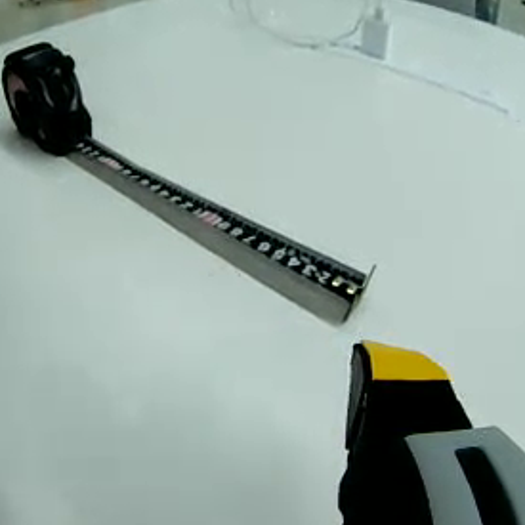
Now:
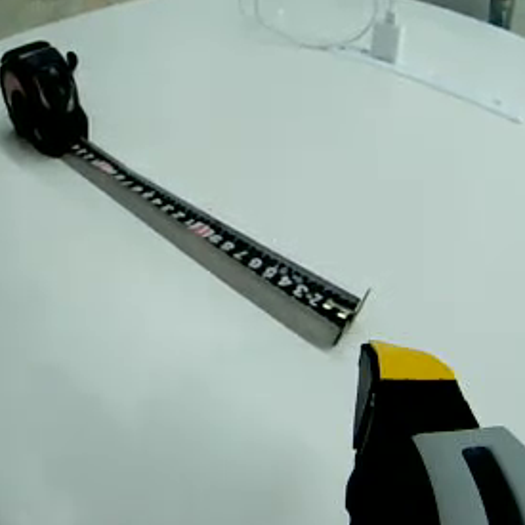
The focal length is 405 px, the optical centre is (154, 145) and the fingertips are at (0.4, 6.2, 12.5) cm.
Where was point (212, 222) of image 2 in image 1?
[220, 210]
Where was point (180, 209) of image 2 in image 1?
[187, 199]
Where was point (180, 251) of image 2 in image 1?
[189, 238]
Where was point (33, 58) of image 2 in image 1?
[36, 59]
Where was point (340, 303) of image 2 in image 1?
[348, 279]
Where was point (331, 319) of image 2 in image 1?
[340, 295]
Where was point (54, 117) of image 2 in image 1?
[58, 116]
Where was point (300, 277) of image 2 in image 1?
[308, 258]
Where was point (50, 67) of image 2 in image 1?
[54, 67]
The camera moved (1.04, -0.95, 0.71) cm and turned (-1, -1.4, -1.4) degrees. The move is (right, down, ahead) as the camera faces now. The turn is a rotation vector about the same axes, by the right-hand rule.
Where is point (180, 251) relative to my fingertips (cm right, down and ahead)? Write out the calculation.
In image 1: (189, 238)
Lens distortion: small
With the camera's turn undone = (189, 238) rotated by (1, 1.4, 1.4) degrees = (197, 232)
Disparity in y = 232 − 251 = -19 px
Pixels from centre = 232 − 145 = 87 px
Depth = (focal length × move down − pixels from centre × move ahead) / disparity = (405 × (-0.95) − 87 × 0.71) / (-19) = (-384.75 − 61.77) / (-19) = -446.52 / (-19) = 23.5 cm
Right of the camera ≈ 1.6 cm
Down from the camera ≈ 6.3 cm
Offset = (right, down, depth) − fingertips = (1.6, 6.3, 23.5) − (0.4, 6.2, 12.5) = (1.2, 0.1, 11.0) cm
Between the fingers? no
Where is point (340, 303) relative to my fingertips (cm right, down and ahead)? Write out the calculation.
In image 1: (348, 279)
Lens distortion: too large to triangulate
Depth ≈ 17.4 cm
Right of the camera ≈ 9.2 cm
Down from the camera ≈ 7.8 cm
Offset = (right, down, depth) − fingertips = (9.2, 7.8, 17.4) − (0.4, 6.2, 12.5) = (8.8, 1.6, 4.9) cm
Between the fingers? no
